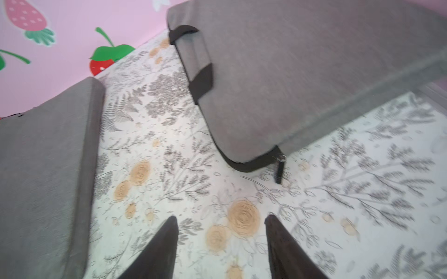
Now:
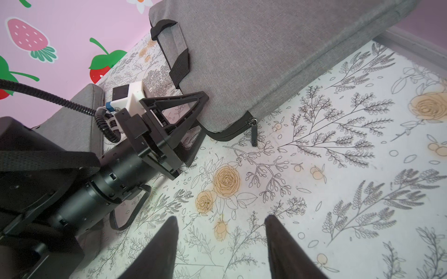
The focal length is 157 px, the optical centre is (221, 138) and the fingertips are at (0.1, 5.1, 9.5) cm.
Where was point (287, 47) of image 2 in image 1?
[325, 83]
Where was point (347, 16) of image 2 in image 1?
[390, 63]
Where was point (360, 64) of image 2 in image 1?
[397, 114]
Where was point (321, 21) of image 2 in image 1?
[363, 63]
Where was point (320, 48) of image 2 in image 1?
[360, 91]
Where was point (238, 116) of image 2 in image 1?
[266, 149]
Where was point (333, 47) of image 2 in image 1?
[374, 93]
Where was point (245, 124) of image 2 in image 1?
[270, 158]
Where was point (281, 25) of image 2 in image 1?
[318, 59]
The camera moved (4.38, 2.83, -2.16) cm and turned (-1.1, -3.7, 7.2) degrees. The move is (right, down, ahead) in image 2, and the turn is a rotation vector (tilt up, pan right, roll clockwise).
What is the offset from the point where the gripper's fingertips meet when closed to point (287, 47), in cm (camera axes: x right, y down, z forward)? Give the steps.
Match in image 1: (325, 83)
Lens distortion: small
Without the rotation = (325, 83) rotated by (1.1, 3.7, -7.2) degrees = (333, 63)
Parallax in x = 333 - 287 = 46 px
Pixels from centre = 333 - 221 = 112 px
Depth = (focal length * move right - pixels from centre * move ahead) / parallax = (157 * 4.38 - 112 * (-2.16)) / 46 = (687.66 - (-241.92)) / 46 = 929.58 / 46 = 20.2 cm
Right of the camera ~ 8.6 cm
Down from the camera ~ -11.0 cm
From the fingertips = (right, down, depth) - fingertips = (8.6, -11.0, 20.2) - (0.1, 5.1, 9.5) = (8.5, -16.1, 10.7) cm
Is that point where the fingertips would close? no
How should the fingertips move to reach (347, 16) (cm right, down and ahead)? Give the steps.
Match in image 1: (390, 63)
Lens distortion: small
Without the rotation = (390, 63) rotated by (1.1, 3.7, -7.2) degrees = (403, 30)
Parallax in x = 403 - 347 = 56 px
Pixels from centre = 403 - 221 = 182 px
Depth = (focal length * move right - pixels from centre * move ahead) / parallax = (157 * 4.38 - 182 * (-2.16)) / 56 = (687.66 - (-393.12)) / 56 = 1080.78 / 56 = 19.3 cm
Right of the camera ~ 15.6 cm
Down from the camera ~ -14.1 cm
From the fingertips = (right, down, depth) - fingertips = (15.6, -14.1, 19.3) - (0.1, 5.1, 9.5) = (15.5, -19.2, 9.8) cm
Is that point where the fingertips would close? no
